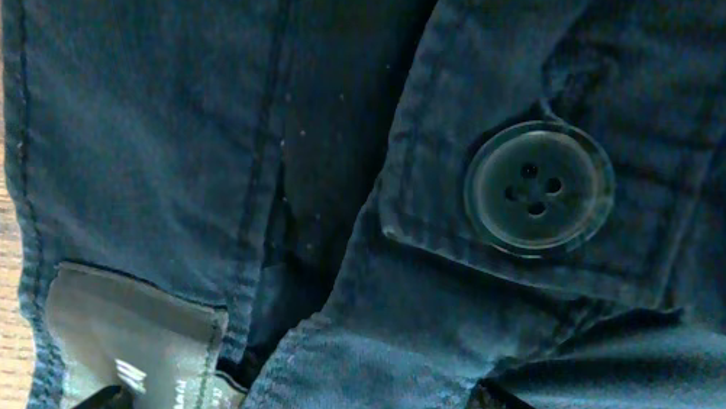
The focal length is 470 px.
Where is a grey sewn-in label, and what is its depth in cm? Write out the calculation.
Position in the image: (138, 337)
Edge pixels: (51, 332), (235, 395)
Span in the image = sqrt((235 - 51)**2 + (395 - 332)**2) = 194 px
Actual span ~ 3.6 cm
Distance = focal length * actual span / span in the image = 470 * 3.6 / 194 = 8.7 cm
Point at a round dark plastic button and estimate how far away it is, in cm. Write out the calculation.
Position in the image: (539, 182)
Edge pixels: (465, 189), (613, 189)
Span in the image = 613 - 465 = 148 px
Actual span ~ 2.0 cm
Distance = focal length * actual span / span in the image = 470 * 2.0 / 148 = 6.4 cm
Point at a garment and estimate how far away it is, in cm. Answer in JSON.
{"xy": [249, 121], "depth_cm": 6.8}
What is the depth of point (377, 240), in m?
0.075
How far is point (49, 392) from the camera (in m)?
0.094
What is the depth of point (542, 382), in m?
0.086
